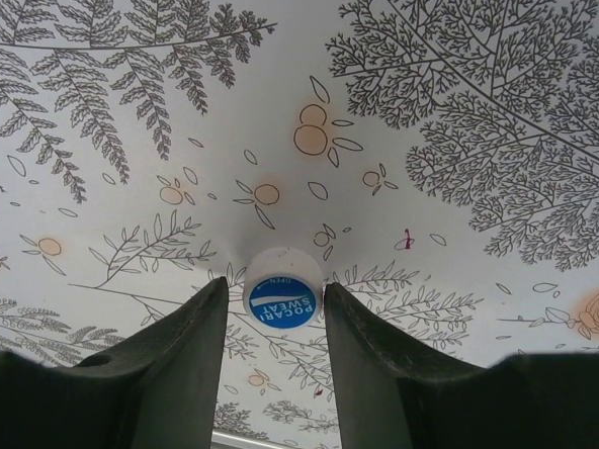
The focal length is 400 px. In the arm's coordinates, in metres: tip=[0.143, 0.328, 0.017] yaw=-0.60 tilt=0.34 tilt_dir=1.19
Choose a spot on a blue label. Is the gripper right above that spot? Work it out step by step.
Blue label: pixel (282, 301)
Where the gripper would land: (274, 288)
Error right in the picture ≈ 0.004 m
Error up in the picture ≈ 0.000 m
Picture right, in the arm's axes = (cos(yaw), sin(yaw)) = (cos(-0.60), sin(-0.60)) = (0.825, -0.565)
Picture up, in the arm's axes = (-sin(yaw), cos(yaw)) = (0.565, 0.825)
Move = error right × picture right + error up × picture up = 0.004 × (0.825, -0.565) + 0.000 × (0.565, 0.825) = (0.003, -0.002) m
Goal = tip + move = (0.143, 0.328) + (0.003, -0.002) = (0.146, 0.326) m
Distance to move = √(0.003² + (-0.002)²) = 0.004 m
Lined up (within 0.02 m)? 0.004 < 0.02, so yes
